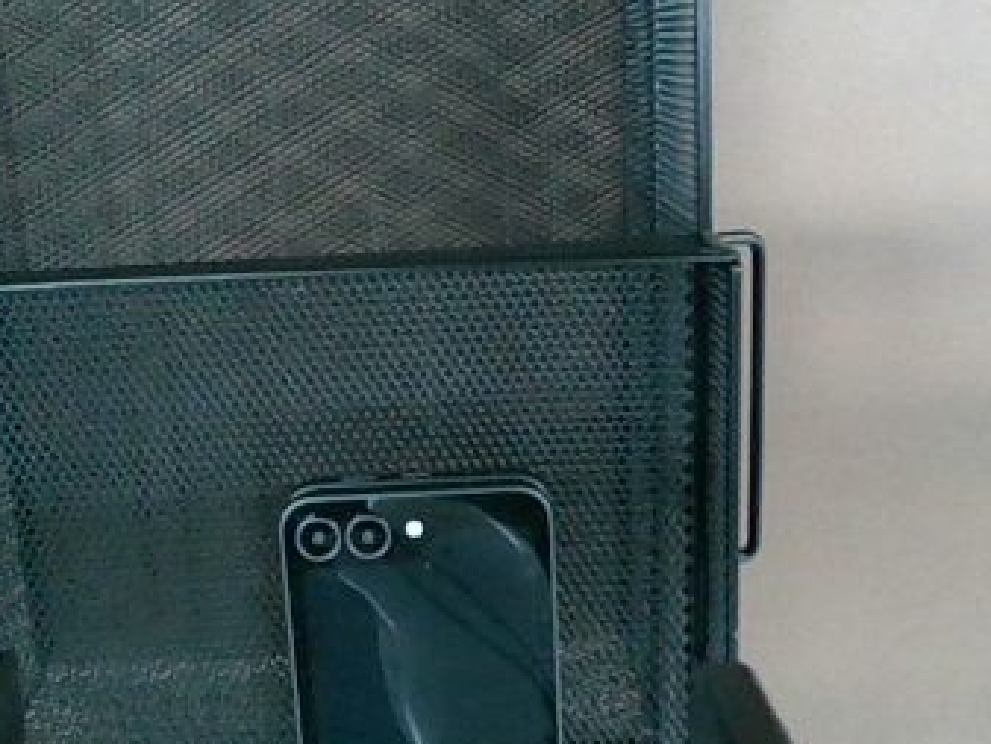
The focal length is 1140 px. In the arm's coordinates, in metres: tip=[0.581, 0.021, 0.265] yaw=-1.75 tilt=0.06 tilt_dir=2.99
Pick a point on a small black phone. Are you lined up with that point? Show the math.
Small black phone: at (419, 577)
Where the gripper would land: (404, 313)
Offset right in the image ~ 0.005 m
Offset up in the image ~ -0.043 m
Image right, in the arm's axes = (cos(yaw), sin(yaw)) = (cos(-1.75), sin(-1.75)) = (-0.178, -0.984)
Image up, in the arm's axes = (-sin(yaw), cos(yaw)) = (0.984, -0.178)
Move = offset right * image right + offset up * image up = 0.005 * (-0.178, -0.984) + (-0.043) * (0.984, -0.178) = (-0.043, 0.003) m
Target = tip + move = (0.581, 0.021) + (-0.043, 0.003) = (0.538, 0.024) m
Distance to move = sqrt((-0.043)**2 + 0.003**2) = 0.043 m
Lined up (within 0.02 m)? 0.043 >= 0.02, so no
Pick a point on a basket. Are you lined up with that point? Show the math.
Basket: at (39, 469)
Where the gripper would land: (404, 313)
Offset right in the image ~ -0.142 m
Offset up in the image ~ -0.058 m
Image right, in the arm's axes = (cos(yaw), sin(yaw)) = (cos(-1.75), sin(-1.75)) = (-0.178, -0.984)
Image up, in the arm's axes = (-sin(yaw), cos(yaw)) = (0.984, -0.178)
Move = offset right * image right + offset up * image up = -0.142 * (-0.178, -0.984) + (-0.058) * (0.984, -0.178) = (-0.032, 0.150) m
Target = tip + move = (0.581, 0.021) + (-0.032, 0.150) = (0.549, 0.171) m
Distance to move = sqrt((-0.032)**2 + 0.150**2) = 0.153 m
Lined up (within 0.02 m)? 0.153 >= 0.02, so no
